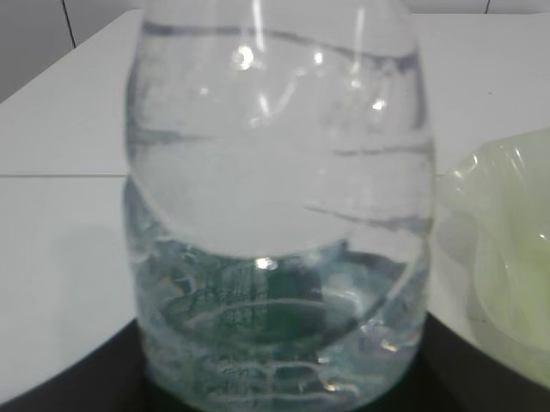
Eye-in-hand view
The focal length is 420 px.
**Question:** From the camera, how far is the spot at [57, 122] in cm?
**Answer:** 38.7 cm

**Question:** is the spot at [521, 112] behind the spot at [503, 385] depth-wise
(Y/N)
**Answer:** Y

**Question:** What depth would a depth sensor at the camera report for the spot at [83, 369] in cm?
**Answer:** 7.4 cm

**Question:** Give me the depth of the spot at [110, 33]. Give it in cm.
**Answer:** 64.1 cm

